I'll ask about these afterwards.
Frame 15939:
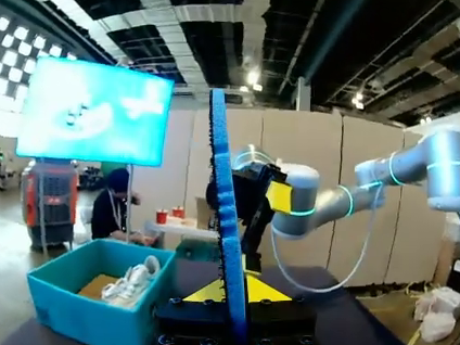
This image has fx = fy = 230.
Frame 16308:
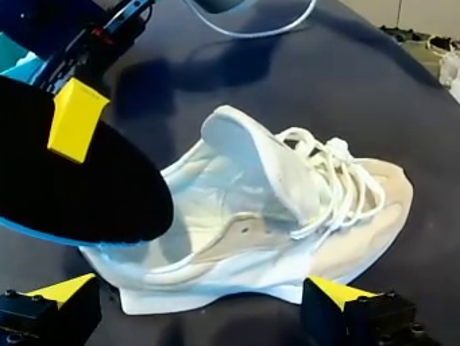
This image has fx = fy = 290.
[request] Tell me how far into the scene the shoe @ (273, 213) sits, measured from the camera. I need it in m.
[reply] ~0.16 m
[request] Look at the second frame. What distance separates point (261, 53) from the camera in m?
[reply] ~0.49 m
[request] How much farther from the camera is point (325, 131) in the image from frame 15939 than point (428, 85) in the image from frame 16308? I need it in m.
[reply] 1.69 m
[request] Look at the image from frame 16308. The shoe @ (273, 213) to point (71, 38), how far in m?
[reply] ~0.18 m
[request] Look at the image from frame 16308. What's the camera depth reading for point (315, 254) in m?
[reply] ~0.19 m
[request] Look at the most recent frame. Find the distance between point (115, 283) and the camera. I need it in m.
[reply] ~0.18 m
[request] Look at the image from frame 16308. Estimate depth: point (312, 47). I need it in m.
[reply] ~0.49 m
